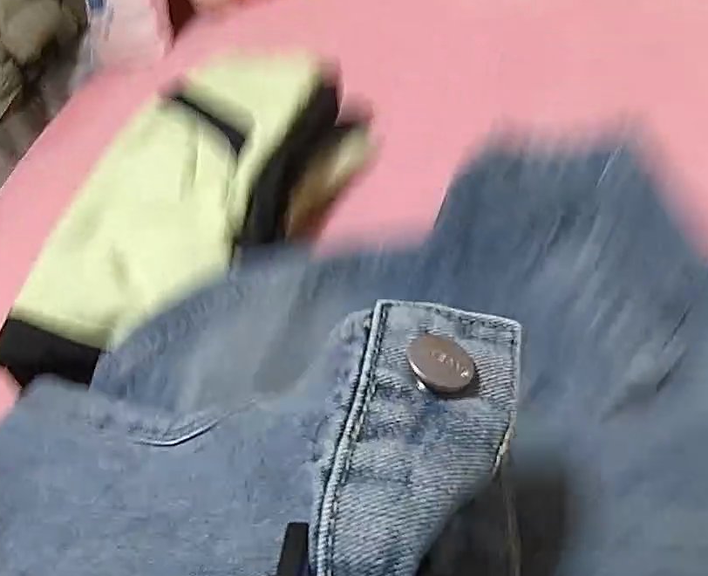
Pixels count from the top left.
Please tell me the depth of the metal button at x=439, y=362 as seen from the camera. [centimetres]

11.3

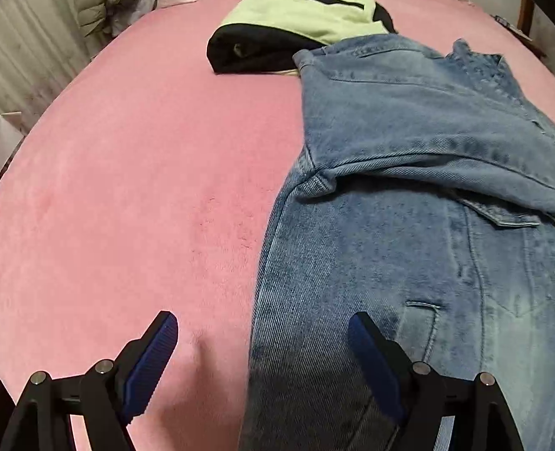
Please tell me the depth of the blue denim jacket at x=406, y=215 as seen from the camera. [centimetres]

15.6

